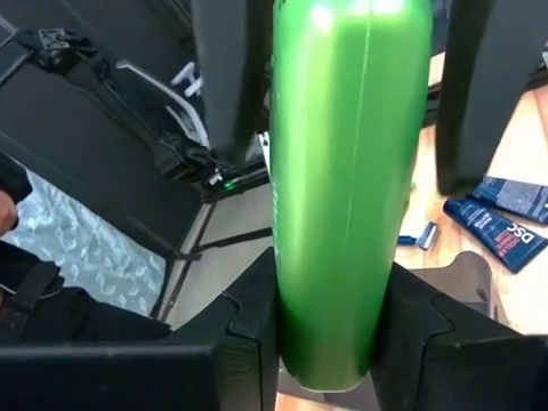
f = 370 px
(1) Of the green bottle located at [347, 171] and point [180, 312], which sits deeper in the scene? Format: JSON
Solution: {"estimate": "point [180, 312]"}
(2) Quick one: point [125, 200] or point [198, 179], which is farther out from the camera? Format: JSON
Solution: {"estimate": "point [125, 200]"}
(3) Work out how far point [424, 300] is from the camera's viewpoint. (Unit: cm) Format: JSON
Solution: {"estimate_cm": 7.1}
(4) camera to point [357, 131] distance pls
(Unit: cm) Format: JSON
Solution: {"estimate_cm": 5.8}
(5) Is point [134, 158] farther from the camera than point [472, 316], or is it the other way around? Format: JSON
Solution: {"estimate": "point [134, 158]"}
